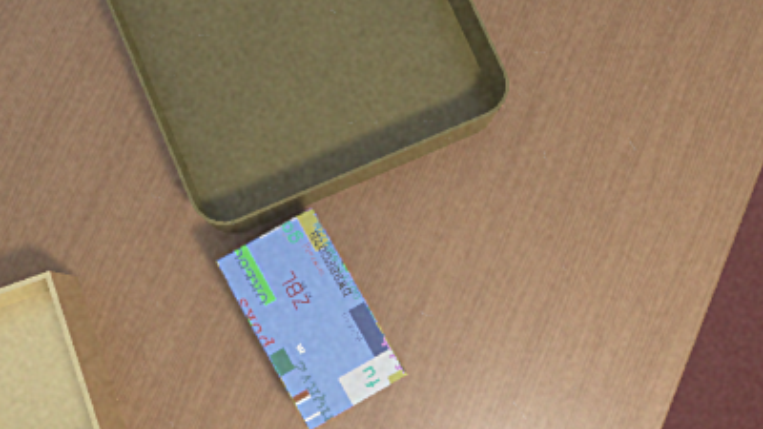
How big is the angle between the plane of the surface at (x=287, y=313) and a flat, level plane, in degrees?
~0 deg
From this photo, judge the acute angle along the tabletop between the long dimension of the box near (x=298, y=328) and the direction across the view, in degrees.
~60 deg
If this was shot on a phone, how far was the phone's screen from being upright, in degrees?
~79 deg
